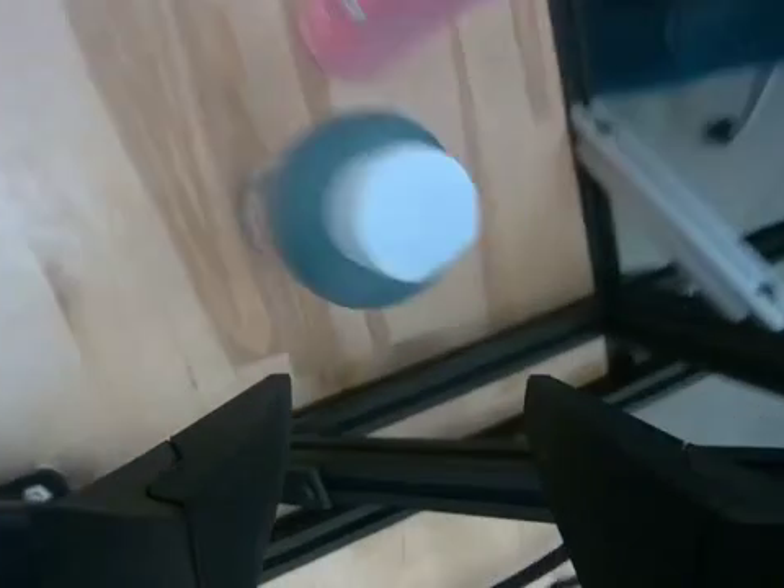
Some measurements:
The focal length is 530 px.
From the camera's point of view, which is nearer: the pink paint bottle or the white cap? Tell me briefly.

The white cap is the nearer one.

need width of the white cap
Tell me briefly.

3.1 cm wide.

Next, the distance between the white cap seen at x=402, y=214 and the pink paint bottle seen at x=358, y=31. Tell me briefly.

That's roughly 18.0 cm.

